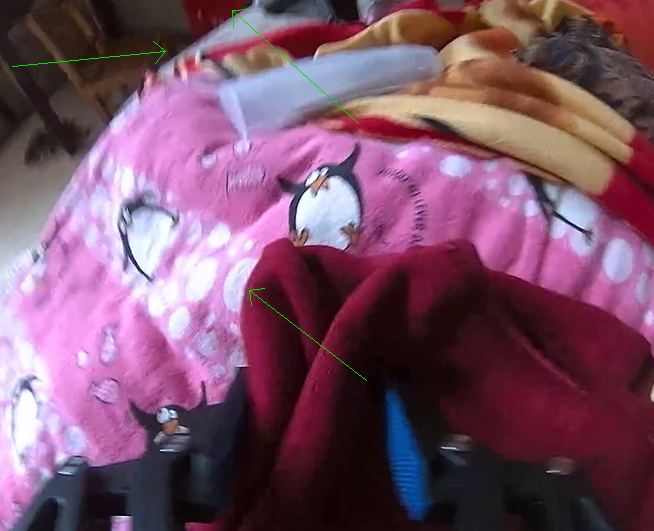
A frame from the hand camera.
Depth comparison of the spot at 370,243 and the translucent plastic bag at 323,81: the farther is the translucent plastic bag at 323,81.
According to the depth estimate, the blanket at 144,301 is 0.173 metres from the camera.
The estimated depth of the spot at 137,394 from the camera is 0.143 metres.
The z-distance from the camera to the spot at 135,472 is 0.059 metres.
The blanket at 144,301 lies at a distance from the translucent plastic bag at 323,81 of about 0.161 metres.
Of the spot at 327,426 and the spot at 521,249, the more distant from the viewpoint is the spot at 521,249.
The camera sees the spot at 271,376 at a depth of 0.094 metres.
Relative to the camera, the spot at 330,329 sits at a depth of 0.096 metres.
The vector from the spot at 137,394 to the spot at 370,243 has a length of 0.127 metres.
